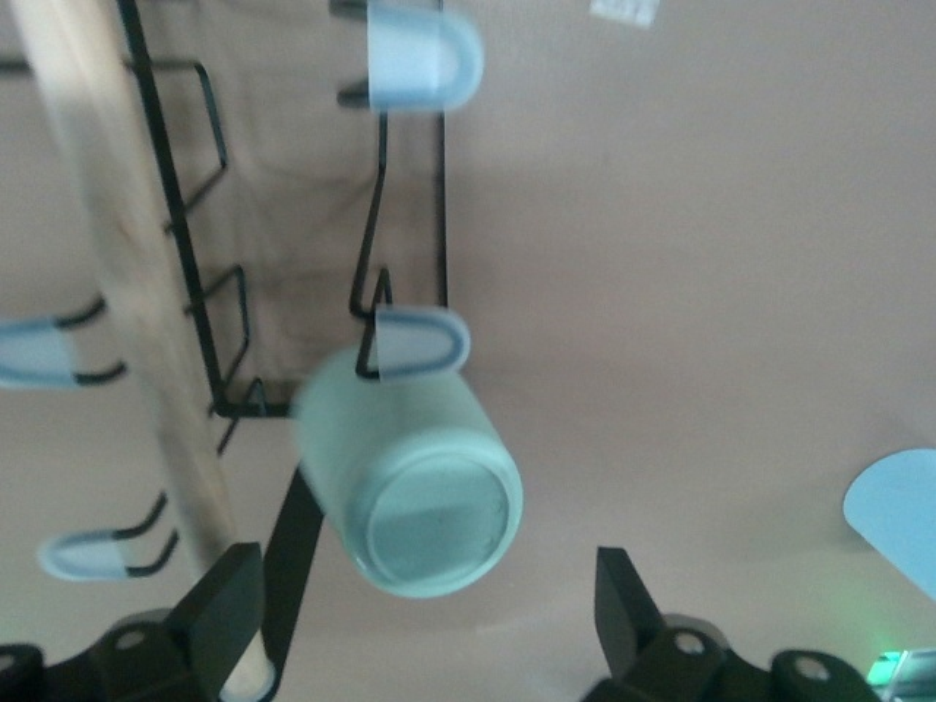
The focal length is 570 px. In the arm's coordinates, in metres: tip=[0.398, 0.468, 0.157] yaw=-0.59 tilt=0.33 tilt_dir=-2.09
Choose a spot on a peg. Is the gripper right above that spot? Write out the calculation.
Peg: at (417, 341)
Spot straight below the gripper: (436, 474)
Gap right in the picture ≈ -0.003 m
Gap up in the picture ≈ 0.063 m
Picture right, in the arm's axes = (cos(yaw), sin(yaw)) = (cos(-0.59), sin(-0.59)) = (0.831, -0.556)
Picture up, in the arm's axes = (-sin(yaw), cos(yaw)) = (0.556, 0.831)
Move = gap right × picture right + gap up × picture up = -0.003 × (0.831, -0.556) + 0.063 × (0.556, 0.831) = (0.033, 0.054) m
Goal = tip + move = (0.398, 0.468) + (0.033, 0.054) = (0.431, 0.522) m
Distance to move = √(0.033² + 0.054²) = 0.063 m
Lined up (within 0.02 m)? 0.063 ≥ 0.02, so no
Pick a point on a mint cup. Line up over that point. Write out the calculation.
Mint cup: at (411, 490)
Spot straight below the gripper: (436, 474)
Gap right in the picture ≈ -0.009 m
Gap up in the picture ≈ -0.005 m
Picture right, in the arm's axes = (cos(yaw), sin(yaw)) = (cos(-0.59), sin(-0.59)) = (0.831, -0.556)
Picture up, in the arm's axes = (-sin(yaw), cos(yaw)) = (0.556, 0.831)
Move = gap right × picture right + gap up × picture up = -0.009 × (0.831, -0.556) + (-0.005) × (0.556, 0.831) = (-0.010, 0.001) m
Goal = tip + move = (0.398, 0.468) + (-0.010, 0.001) = (0.388, 0.469) m
Distance to move = √((-0.010)² + 0.001²) = 0.010 m
Lined up already (within 0.02 m)? 0.010 < 0.02, so yes
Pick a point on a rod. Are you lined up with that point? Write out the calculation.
Rod: at (133, 323)
Spot straight below the gripper: (436, 474)
Gap right in the picture ≈ -0.059 m
Gap up in the picture ≈ 0.081 m
Picture right, in the arm's axes = (cos(yaw), sin(yaw)) = (cos(-0.59), sin(-0.59)) = (0.831, -0.556)
Picture up, in the arm's axes = (-sin(yaw), cos(yaw)) = (0.556, 0.831)
Move = gap right × picture right + gap up × picture up = -0.059 × (0.831, -0.556) + 0.081 × (0.556, 0.831) = (-0.004, 0.100) m
Goal = tip + move = (0.398, 0.468) + (-0.004, 0.100) = (0.394, 0.568) m
Distance to move = √((-0.004)² + 0.100²) = 0.100 m
Lined up (within 0.02 m)? 0.100 ≥ 0.02, so no
